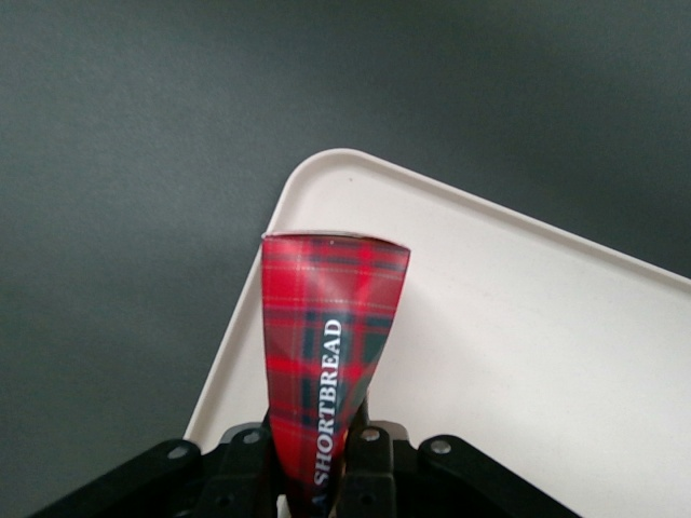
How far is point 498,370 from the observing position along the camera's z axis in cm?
24.3

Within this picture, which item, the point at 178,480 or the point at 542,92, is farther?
the point at 542,92

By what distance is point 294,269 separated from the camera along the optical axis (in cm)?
12.1

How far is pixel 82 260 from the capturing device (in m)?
0.239

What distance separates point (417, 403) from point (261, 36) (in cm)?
23.9

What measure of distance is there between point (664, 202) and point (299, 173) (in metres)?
0.225

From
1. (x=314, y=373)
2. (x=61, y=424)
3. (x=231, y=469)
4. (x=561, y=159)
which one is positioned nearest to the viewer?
(x=231, y=469)

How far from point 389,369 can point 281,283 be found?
0.137 metres

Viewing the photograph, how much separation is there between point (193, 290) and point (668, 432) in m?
0.290

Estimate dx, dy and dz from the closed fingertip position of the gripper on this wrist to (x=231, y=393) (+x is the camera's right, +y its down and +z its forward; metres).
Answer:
(-0.054, 0.020, 0.071)

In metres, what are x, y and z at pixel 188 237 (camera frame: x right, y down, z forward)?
(-0.093, -0.016, 0.243)

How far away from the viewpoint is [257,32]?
255 mm

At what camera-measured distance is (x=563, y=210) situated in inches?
10.03

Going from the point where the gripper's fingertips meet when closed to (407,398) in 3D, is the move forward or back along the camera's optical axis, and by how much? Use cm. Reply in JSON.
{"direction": "forward", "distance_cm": 7.6}

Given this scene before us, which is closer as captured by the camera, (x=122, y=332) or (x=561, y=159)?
(x=122, y=332)

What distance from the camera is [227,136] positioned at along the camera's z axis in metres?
0.249

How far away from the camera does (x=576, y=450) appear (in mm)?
241

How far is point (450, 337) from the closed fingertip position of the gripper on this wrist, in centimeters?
10.8

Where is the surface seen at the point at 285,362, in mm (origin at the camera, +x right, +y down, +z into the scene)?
(-18, 29, 123)

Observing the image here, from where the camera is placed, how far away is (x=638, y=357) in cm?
24.8

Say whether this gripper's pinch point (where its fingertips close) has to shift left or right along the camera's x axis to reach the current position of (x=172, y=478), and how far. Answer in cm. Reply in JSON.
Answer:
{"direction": "left", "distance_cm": 3.1}

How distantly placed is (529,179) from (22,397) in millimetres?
319

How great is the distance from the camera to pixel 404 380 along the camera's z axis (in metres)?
0.240

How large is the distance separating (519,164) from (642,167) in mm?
79

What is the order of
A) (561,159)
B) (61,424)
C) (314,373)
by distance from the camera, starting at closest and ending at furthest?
(314,373)
(61,424)
(561,159)

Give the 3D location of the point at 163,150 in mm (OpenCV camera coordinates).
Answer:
(-109, -68, 247)

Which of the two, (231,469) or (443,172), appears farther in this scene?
(443,172)
